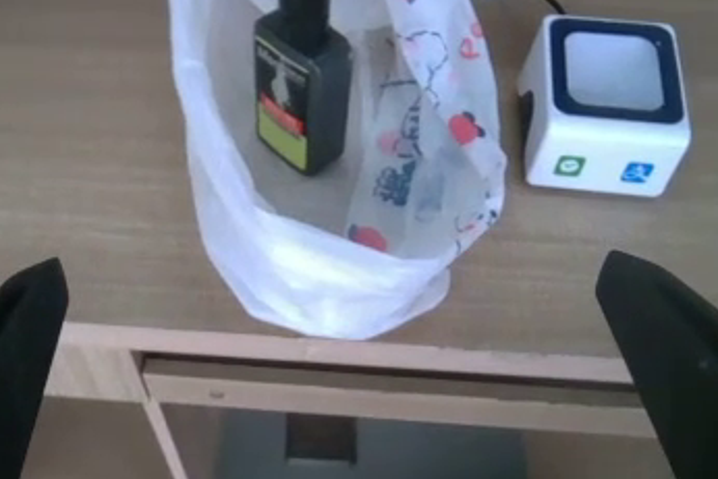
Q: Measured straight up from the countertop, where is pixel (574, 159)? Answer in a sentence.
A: It's 3.1 cm up.
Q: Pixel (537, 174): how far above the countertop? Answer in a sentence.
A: It's 1.6 cm up.
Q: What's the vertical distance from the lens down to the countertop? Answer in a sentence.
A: The camera is at 36.9 cm.
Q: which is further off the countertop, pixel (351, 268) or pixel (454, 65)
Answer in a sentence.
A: Pixel (351, 268) is higher.
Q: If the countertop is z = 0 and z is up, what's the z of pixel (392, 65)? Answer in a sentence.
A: Its height is 1.7 cm.
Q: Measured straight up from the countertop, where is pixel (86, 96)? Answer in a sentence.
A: Its height is 0.0 cm.
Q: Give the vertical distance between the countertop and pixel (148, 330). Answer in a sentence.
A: It's 0.0 cm up.
